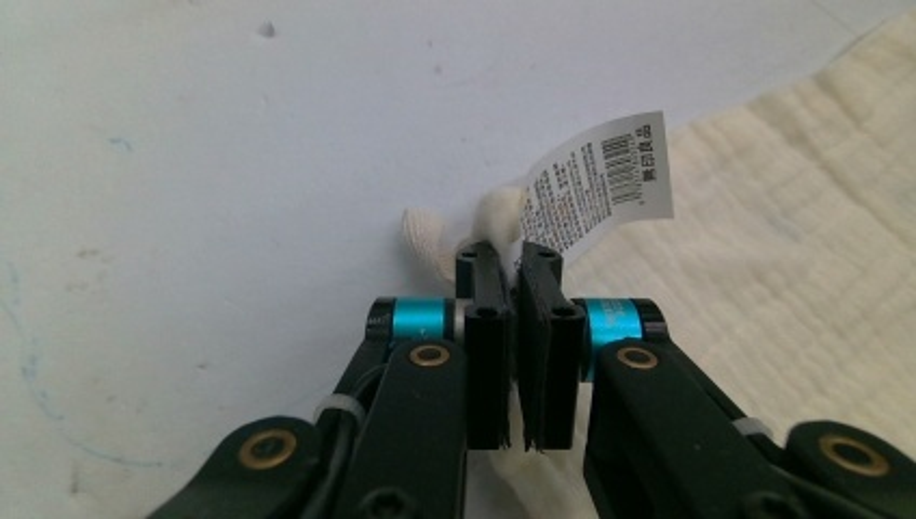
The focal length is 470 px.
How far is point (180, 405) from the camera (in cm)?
10.6
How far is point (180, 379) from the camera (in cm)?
10.9
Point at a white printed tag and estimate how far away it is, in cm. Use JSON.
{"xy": [599, 178], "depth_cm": 11.7}
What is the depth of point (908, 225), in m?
0.145
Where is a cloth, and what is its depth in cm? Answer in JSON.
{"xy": [778, 247], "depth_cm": 13.8}
